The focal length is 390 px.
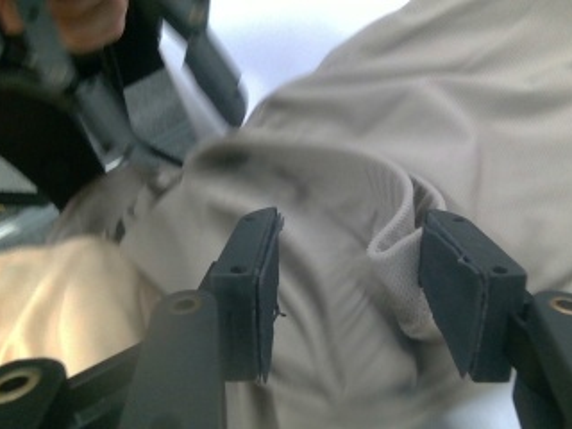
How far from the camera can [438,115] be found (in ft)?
0.524

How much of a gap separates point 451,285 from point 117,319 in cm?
21.5

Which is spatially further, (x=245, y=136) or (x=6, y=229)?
(x=6, y=229)

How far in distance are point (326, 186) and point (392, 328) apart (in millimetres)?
63

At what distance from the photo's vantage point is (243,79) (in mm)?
252

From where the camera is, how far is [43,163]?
1.321 feet

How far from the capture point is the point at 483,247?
75 mm

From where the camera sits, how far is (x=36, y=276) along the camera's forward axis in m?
0.284

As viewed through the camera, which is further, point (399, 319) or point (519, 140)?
point (519, 140)

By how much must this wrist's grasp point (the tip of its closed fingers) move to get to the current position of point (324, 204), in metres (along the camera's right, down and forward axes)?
(-0.003, -0.010, 0.034)

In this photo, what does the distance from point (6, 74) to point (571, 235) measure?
0.684ft

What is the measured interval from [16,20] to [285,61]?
14.2 cm

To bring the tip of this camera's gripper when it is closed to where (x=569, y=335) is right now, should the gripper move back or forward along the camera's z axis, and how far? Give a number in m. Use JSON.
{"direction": "back", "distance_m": 0.057}

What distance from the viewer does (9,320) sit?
0.248 meters

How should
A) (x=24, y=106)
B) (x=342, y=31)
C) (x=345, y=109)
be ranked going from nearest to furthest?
1. (x=345, y=109)
2. (x=342, y=31)
3. (x=24, y=106)

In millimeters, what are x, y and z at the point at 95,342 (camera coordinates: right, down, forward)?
(-107, 72, 228)

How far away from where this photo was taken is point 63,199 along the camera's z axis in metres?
0.434

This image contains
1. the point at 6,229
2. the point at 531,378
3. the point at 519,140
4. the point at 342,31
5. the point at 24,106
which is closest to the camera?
the point at 531,378

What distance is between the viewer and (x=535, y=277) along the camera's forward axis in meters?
0.110

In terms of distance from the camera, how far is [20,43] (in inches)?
6.02

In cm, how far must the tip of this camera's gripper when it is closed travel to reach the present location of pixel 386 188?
2.8

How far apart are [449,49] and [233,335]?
176 mm

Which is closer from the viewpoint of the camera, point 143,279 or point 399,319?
point 399,319

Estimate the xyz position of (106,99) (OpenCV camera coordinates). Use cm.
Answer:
(-7.0, -4.5, 15.8)

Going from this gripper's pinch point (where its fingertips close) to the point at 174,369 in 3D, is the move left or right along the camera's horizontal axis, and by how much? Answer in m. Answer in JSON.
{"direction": "left", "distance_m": 0.032}

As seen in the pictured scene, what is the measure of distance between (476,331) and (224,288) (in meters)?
0.046

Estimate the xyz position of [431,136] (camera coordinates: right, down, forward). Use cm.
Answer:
(6.1, -3.2, 15.7)
